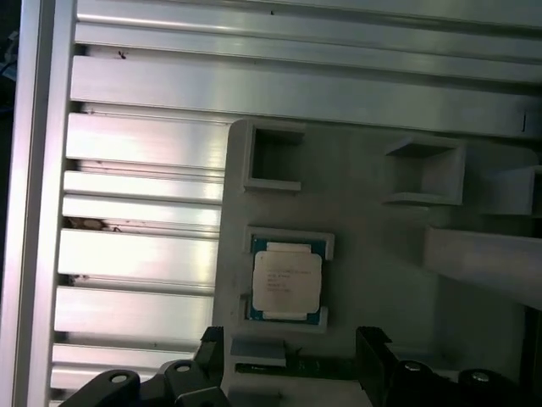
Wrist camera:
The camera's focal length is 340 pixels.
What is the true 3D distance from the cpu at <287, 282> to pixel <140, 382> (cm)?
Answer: 12.3 cm
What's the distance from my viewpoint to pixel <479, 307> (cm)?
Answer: 23.1 cm
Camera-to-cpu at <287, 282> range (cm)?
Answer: 21.2 cm
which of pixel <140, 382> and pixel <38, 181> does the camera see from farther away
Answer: Pixel <38, 181>
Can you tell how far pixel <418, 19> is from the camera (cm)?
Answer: 23.5 cm
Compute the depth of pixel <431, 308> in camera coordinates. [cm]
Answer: 23.0 cm
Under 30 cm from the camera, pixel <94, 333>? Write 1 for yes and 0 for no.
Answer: 1
